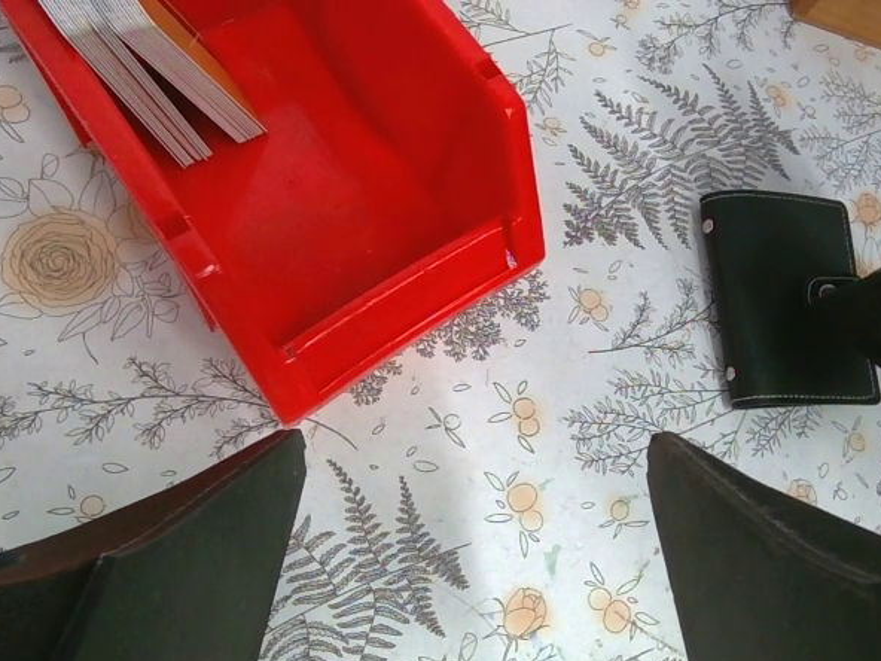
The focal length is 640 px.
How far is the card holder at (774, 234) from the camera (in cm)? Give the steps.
Actual span ~ 10.4 cm
Edge pixels: (772, 192), (806, 403)
Span in the image = sqrt((806 - 772)**2 + (403 - 192)**2) = 214 px
Depth = focal length * actual span / span in the image = 640 * 10.4 / 214 = 31.1 cm
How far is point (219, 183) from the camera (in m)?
0.258
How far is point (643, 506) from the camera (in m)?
0.271
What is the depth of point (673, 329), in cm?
29.7
